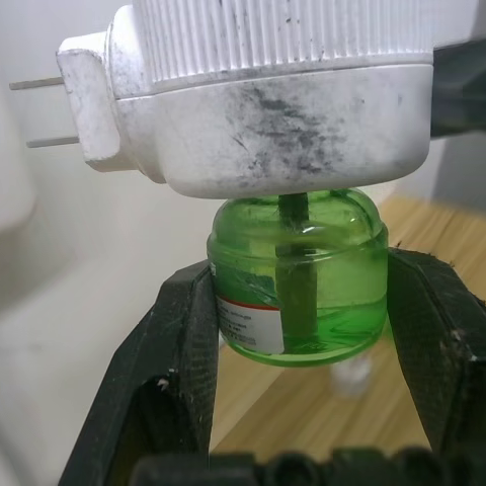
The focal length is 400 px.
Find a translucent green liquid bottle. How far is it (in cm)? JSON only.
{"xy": [299, 260], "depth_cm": 7.8}
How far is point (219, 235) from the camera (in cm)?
8.8
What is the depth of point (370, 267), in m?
0.08
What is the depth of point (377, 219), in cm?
8.8
